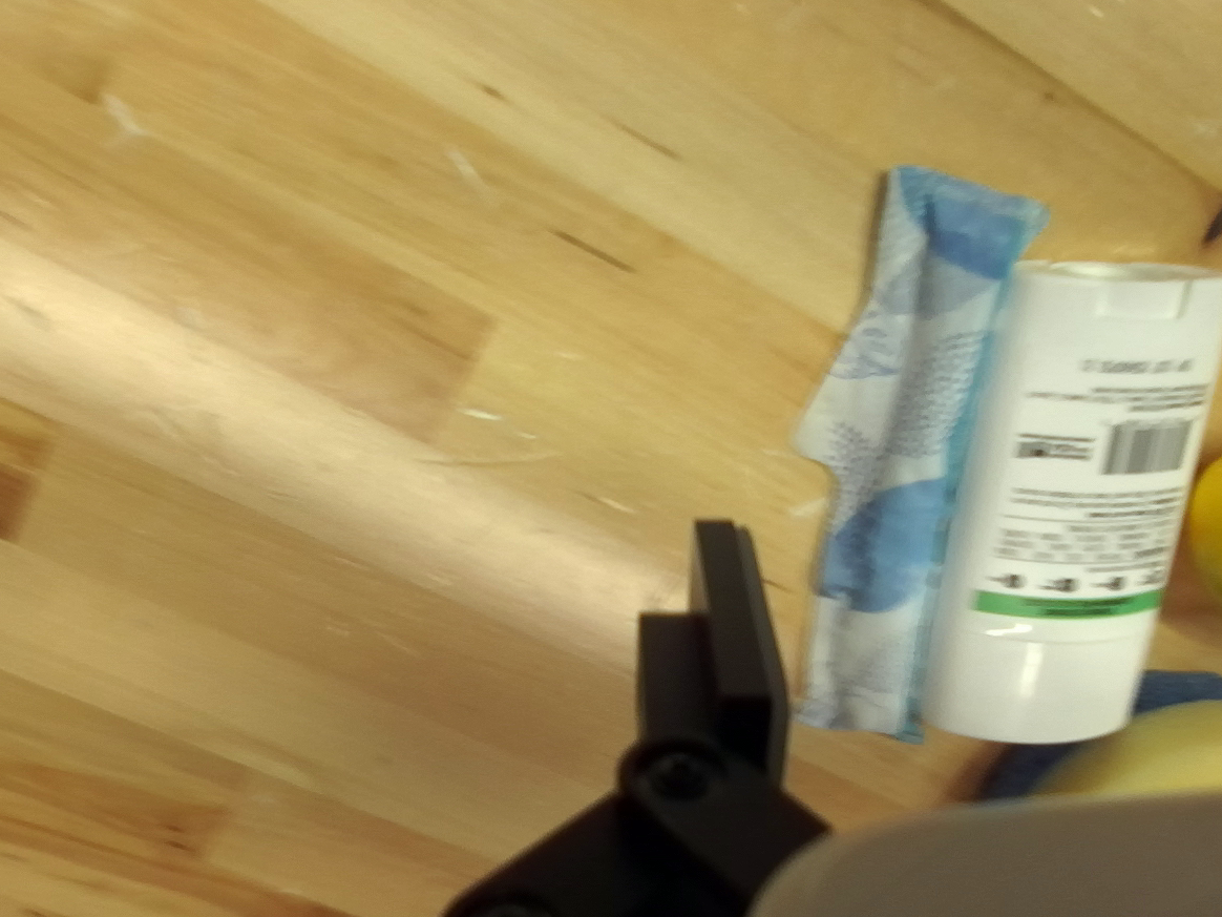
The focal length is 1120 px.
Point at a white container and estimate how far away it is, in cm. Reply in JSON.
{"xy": [1080, 466], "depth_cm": 25.2}
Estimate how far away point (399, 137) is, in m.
0.244
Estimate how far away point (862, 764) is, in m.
0.318
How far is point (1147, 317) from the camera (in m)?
0.240
